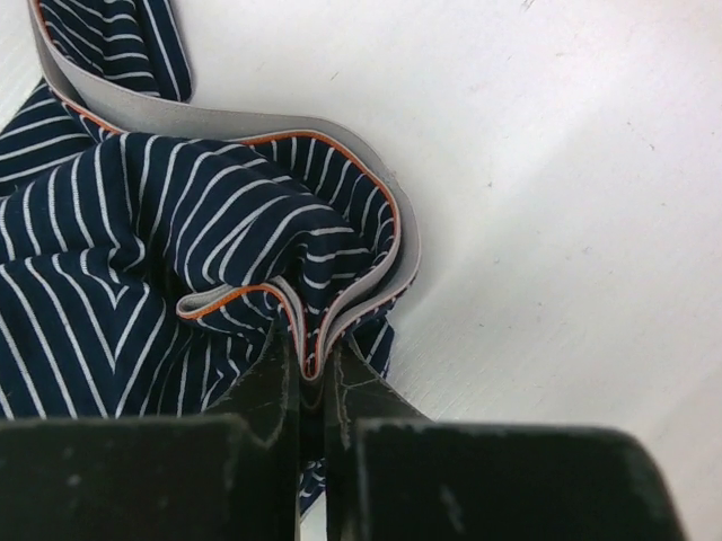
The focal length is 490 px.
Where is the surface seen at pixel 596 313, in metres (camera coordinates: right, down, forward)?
(0.076, 0.014, 0.165)

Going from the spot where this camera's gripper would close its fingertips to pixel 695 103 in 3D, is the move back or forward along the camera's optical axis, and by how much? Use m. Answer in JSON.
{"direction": "forward", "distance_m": 0.020}

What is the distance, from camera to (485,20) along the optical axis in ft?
0.546

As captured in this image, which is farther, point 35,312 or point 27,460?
point 35,312

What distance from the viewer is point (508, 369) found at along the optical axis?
0.163 m

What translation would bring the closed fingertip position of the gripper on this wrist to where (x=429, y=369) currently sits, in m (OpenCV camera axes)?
(0.037, 0.015, 0.013)

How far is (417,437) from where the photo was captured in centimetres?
3.4

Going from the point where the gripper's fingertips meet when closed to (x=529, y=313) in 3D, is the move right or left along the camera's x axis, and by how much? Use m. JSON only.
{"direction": "right", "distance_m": 0.069}

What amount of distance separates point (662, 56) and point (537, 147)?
51mm

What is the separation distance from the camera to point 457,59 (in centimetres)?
16.6

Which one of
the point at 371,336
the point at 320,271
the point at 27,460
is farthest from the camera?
the point at 371,336

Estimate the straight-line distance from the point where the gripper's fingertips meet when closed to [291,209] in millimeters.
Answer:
39

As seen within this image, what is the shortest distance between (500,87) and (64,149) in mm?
145

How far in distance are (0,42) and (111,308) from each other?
10.7 cm

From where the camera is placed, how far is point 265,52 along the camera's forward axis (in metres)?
0.163

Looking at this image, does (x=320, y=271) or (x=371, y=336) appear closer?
(x=320, y=271)

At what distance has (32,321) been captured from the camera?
0.136 meters

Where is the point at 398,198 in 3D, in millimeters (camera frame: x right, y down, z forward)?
(11, -22, 153)

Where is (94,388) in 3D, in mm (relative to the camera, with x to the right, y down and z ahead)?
(-78, 35, 136)

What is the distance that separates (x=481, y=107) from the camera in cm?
16.6

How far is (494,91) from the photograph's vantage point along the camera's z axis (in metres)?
0.166

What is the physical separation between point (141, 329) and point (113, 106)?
70mm

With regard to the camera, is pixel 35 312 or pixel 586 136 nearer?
pixel 35 312

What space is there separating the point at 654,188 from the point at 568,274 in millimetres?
40

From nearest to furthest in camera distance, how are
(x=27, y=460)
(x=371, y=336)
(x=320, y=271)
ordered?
1. (x=27, y=460)
2. (x=320, y=271)
3. (x=371, y=336)

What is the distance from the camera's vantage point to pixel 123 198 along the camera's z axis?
13.8 cm

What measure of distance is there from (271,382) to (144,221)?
7.8 centimetres
